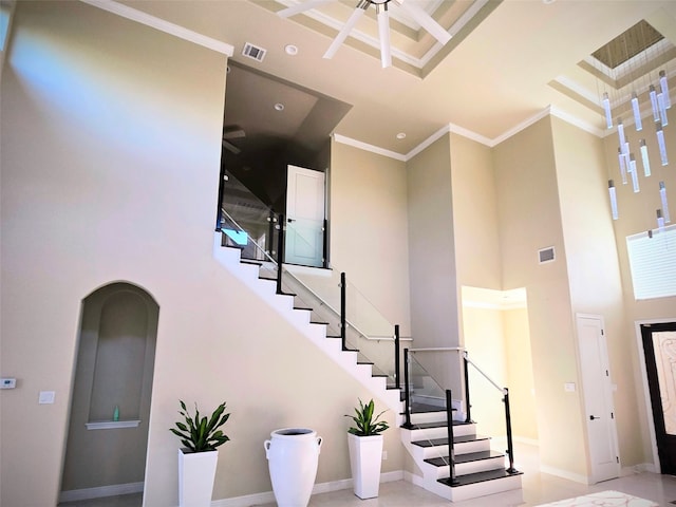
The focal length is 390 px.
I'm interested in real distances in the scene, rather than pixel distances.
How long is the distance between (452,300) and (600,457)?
112 inches

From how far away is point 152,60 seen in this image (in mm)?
4895

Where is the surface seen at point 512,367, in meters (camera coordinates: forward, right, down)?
(7.91, 3.51, 2.28)

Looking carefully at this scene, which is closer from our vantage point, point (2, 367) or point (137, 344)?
point (2, 367)

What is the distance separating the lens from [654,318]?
19.6 feet

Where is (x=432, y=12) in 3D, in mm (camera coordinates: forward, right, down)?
(5309, 1275, -3256)

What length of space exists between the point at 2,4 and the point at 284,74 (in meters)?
3.25

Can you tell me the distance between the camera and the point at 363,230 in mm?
7348

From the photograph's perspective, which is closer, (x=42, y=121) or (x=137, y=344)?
(x=42, y=121)

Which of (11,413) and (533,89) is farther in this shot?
(533,89)

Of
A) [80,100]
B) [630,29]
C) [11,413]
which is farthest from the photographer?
[630,29]

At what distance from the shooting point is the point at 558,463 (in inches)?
219

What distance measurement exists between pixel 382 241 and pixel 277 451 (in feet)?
14.3

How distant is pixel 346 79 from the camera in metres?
5.93

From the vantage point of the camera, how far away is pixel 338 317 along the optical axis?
18.2 feet

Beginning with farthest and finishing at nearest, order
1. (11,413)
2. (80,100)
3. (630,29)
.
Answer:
(630,29), (80,100), (11,413)

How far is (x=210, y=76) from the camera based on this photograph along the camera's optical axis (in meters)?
5.20

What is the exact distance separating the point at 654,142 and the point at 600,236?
1643mm

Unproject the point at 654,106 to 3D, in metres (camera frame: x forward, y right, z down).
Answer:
(4.11, 3.30, -1.54)

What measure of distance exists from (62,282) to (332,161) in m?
4.73

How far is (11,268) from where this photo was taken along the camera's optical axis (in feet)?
12.6

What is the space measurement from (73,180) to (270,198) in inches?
155

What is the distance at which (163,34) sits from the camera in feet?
16.4
